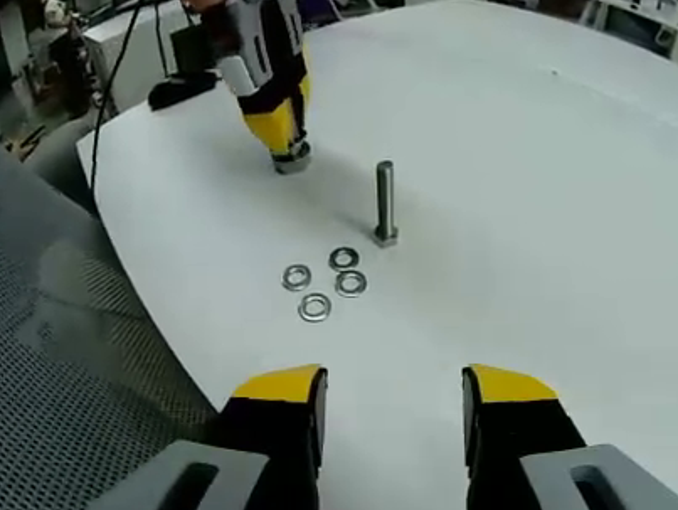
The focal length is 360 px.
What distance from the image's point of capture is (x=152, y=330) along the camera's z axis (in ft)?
0.713

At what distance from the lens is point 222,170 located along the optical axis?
317 millimetres

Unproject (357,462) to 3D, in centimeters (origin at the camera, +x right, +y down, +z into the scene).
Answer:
(0.6, 10.0, 15.0)

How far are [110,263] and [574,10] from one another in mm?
5361

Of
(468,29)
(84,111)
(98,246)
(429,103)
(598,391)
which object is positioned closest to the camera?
(598,391)

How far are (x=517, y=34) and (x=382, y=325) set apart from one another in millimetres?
711

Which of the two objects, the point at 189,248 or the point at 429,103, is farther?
the point at 429,103

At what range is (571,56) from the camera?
19.01 inches

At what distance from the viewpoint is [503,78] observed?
1.338 feet

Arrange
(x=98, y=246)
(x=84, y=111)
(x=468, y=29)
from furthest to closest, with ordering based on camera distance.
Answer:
(x=84, y=111) > (x=468, y=29) > (x=98, y=246)

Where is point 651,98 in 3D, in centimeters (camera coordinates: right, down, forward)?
(51.3, -24.5, 37.1)

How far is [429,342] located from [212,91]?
18.19 inches

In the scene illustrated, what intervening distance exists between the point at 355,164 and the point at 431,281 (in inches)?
5.34

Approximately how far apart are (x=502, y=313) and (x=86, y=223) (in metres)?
0.360

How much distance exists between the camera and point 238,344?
199 millimetres

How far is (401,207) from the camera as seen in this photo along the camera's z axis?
25.8 cm

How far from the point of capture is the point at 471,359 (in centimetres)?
17.7

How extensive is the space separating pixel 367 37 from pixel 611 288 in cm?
58.5

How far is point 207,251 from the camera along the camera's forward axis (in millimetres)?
251

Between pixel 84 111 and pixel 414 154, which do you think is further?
pixel 84 111

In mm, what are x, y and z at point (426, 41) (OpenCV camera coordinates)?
(149, -377, 533)

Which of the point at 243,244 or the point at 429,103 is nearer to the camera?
the point at 243,244

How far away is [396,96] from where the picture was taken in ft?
1.250
